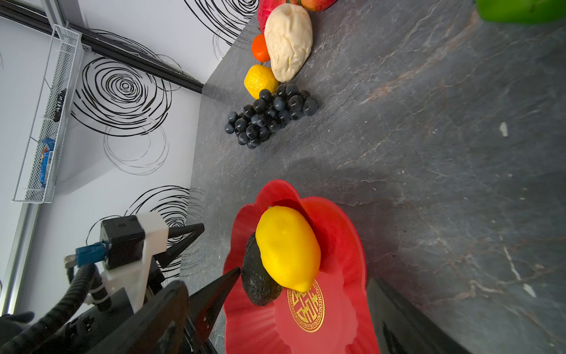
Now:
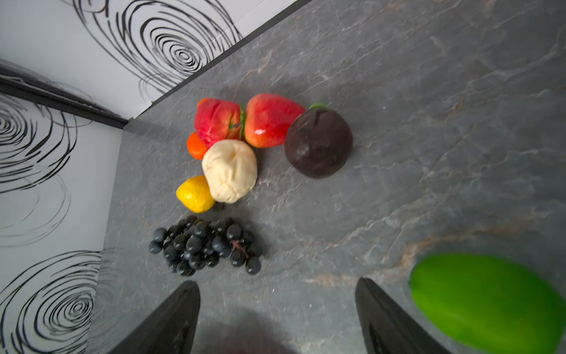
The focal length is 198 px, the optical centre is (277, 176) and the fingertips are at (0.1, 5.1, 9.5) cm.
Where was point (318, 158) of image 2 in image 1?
out of view
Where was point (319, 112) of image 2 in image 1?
out of view
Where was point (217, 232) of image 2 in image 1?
[278, 95]
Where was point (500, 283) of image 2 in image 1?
out of view
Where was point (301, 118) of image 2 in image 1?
out of view
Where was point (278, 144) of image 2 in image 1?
[331, 3]
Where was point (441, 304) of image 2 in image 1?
out of view
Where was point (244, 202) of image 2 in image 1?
[301, 76]
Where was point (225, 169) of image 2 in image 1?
[284, 20]
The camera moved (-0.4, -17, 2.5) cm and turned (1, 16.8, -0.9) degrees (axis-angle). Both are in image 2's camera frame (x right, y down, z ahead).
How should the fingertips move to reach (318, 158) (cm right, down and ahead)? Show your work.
Same point in image 1: out of view, so can't triangulate
Depth: about 17.1 cm
Right of the camera: about 3.6 cm
Down from the camera: about -1.4 cm
From the fingertips = (right, down, depth) - fingertips = (3.6, -1.4, 17.1) - (0.1, 5.1, 9.5) = (3.5, -6.5, 7.6) cm
Between the fingers? no
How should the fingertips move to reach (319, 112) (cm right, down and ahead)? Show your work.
Same point in image 1: out of view, so can't triangulate
Depth: about 17.1 cm
Right of the camera: about 3.7 cm
Down from the camera: about -5.2 cm
From the fingertips = (right, down, depth) - fingertips = (3.7, -5.2, 17.1) - (0.1, 5.1, 9.5) = (3.6, -10.3, 7.6) cm
Between the fingers? no
